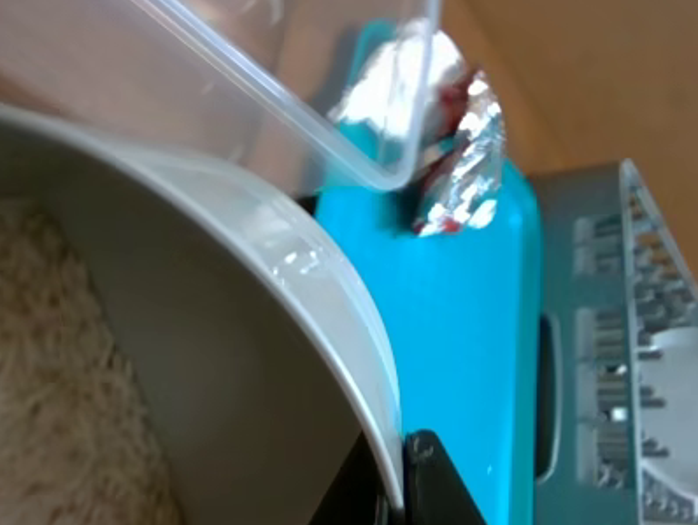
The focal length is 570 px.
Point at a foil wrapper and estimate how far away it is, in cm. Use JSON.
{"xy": [456, 208], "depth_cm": 39.8}
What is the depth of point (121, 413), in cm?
13.9
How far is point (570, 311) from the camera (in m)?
0.535
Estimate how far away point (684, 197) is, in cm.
81.6
